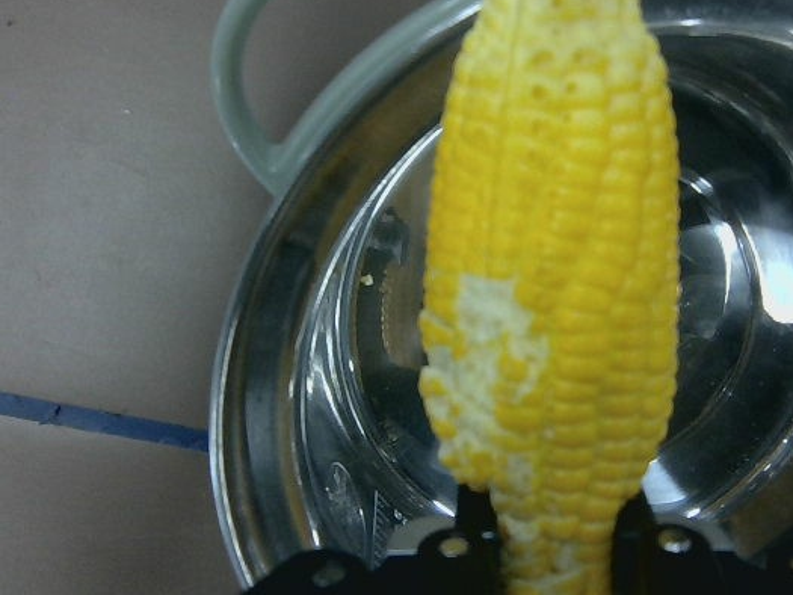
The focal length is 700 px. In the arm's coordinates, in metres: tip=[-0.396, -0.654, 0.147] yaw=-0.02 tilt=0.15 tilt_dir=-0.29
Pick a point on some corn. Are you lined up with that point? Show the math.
Corn: at (549, 319)
Where the gripper would land: (541, 486)
Gap right in the picture ~ -0.005 m
Gap up in the picture ~ 0.048 m
Picture right, in the arm's axes = (cos(yaw), sin(yaw)) = (cos(-0.02), sin(-0.02)) = (1.000, -0.020)
Picture up, in the arm's axes = (-sin(yaw), cos(yaw)) = (0.020, 1.000)
Move = gap right * picture right + gap up * picture up = -0.005 * (1.000, -0.020) + 0.048 * (0.020, 1.000) = (-0.004, 0.048) m
New position = tip + move = (-0.396, -0.654) + (-0.004, 0.048) = (-0.400, -0.606) m
Distance to move = sqrt((-0.004)**2 + 0.048**2) = 0.048 m
Lined up (within 0.02 m)? 0.048 >= 0.02, so no
